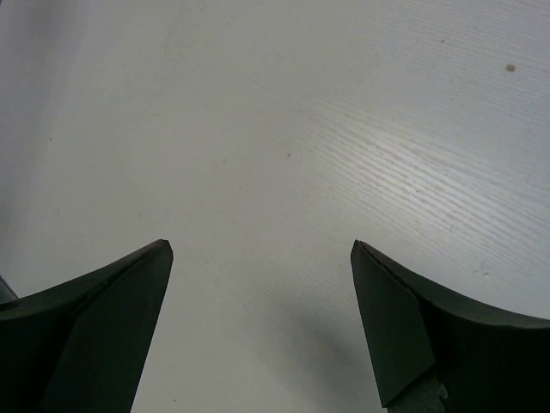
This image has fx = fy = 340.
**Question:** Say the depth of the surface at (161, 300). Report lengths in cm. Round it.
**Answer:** 14

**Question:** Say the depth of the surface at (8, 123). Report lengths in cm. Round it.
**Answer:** 50

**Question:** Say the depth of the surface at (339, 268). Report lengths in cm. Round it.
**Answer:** 29

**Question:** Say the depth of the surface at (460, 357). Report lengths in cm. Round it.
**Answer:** 6

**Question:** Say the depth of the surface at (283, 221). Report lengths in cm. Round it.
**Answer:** 31

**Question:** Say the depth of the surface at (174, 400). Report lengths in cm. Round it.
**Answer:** 34

